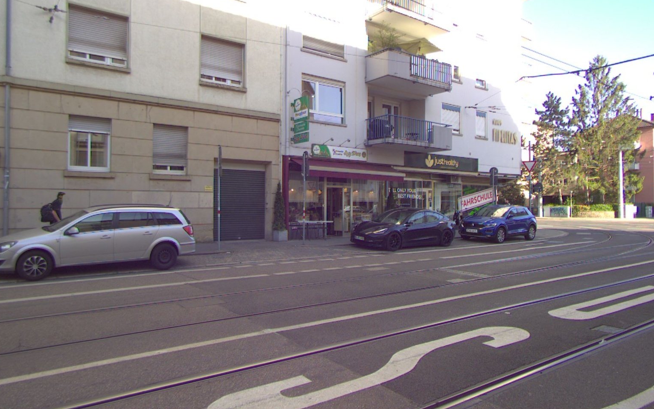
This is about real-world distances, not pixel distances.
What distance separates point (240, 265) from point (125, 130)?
6.34 metres

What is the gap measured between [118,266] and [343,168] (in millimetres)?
9957

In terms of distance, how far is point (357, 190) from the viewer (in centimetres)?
2011

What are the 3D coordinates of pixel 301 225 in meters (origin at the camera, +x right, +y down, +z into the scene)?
(-0.93, 0.71, 15.20)

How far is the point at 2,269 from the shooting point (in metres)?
8.22

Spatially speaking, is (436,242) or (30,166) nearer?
(30,166)

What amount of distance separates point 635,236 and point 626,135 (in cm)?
4352

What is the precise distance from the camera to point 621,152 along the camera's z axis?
183 feet

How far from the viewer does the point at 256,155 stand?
15912mm

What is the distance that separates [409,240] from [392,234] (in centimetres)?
80

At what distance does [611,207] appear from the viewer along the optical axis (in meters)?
55.7

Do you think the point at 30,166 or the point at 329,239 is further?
the point at 329,239

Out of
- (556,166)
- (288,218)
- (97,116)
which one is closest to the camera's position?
(97,116)

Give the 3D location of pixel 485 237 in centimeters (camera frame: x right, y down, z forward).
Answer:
(681, 137, 1879)

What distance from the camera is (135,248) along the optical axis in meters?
9.66

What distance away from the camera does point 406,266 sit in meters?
9.77

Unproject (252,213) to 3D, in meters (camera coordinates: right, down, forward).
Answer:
(-2.93, 0.33, 16.20)

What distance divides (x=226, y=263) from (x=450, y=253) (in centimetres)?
657

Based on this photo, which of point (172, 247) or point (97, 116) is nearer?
point (172, 247)

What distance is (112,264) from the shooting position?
993cm

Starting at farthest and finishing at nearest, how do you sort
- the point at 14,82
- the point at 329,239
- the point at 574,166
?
the point at 574,166
the point at 329,239
the point at 14,82

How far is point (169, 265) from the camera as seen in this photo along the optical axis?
33.5 ft

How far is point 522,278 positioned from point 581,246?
743 centimetres
